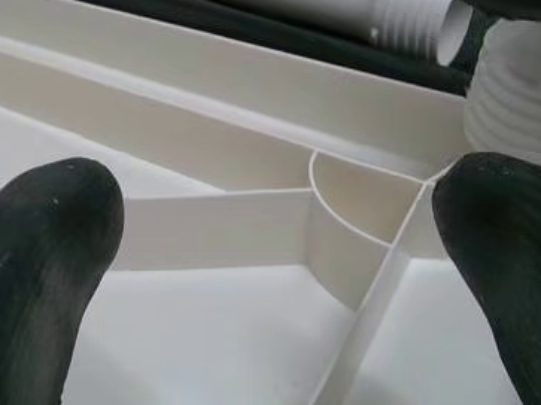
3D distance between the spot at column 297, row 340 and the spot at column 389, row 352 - 25 mm
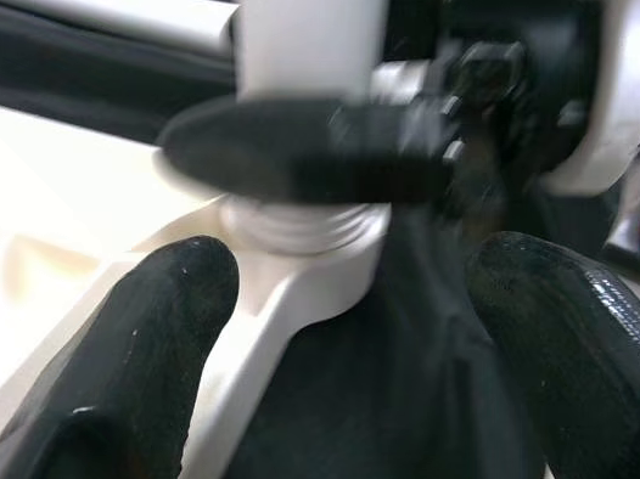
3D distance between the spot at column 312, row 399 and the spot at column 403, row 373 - 33 mm
